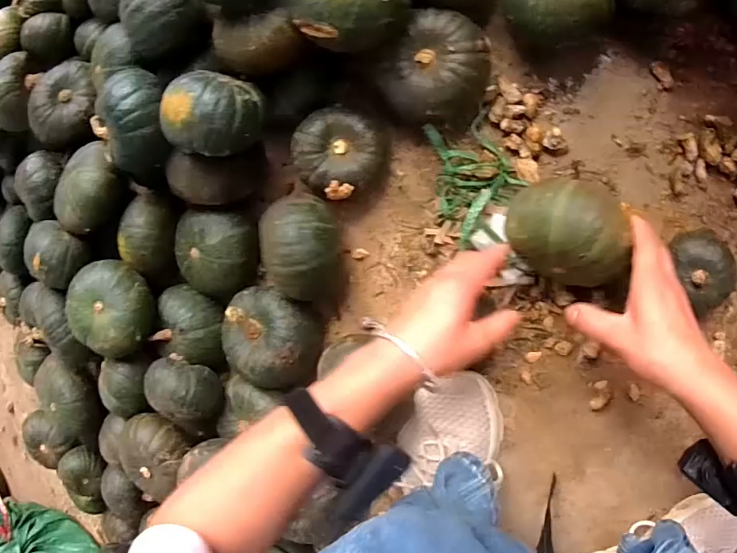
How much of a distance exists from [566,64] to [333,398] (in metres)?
0.373

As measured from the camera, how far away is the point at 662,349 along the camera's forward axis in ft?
0.927

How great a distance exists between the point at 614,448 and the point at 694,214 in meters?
0.264

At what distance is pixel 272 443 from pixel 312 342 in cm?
20.1

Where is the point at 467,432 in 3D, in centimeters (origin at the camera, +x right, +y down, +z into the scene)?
(9.5, 15.6, 46.3)

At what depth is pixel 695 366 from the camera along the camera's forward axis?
0.265 m

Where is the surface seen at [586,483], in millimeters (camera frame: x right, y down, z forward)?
(231, 232, 465)

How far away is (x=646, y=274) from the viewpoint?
0.318 meters

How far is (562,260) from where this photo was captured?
0.372 metres

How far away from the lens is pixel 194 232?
0.510 meters

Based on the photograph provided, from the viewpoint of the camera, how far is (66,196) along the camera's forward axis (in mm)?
484

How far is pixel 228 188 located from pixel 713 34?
0.527 metres

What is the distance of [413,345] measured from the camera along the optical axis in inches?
13.77

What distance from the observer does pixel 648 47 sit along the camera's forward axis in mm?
391

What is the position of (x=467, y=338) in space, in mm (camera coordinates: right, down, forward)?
(72, 46, 351)

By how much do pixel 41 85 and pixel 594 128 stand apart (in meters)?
0.671

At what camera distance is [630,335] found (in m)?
0.308
